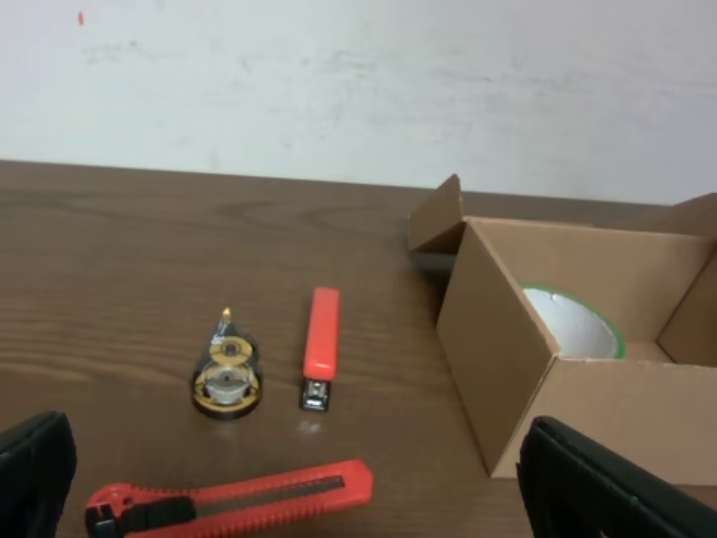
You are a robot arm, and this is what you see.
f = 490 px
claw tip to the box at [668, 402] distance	9 inches
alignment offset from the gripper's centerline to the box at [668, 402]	right by 7 inches, down by 4 inches
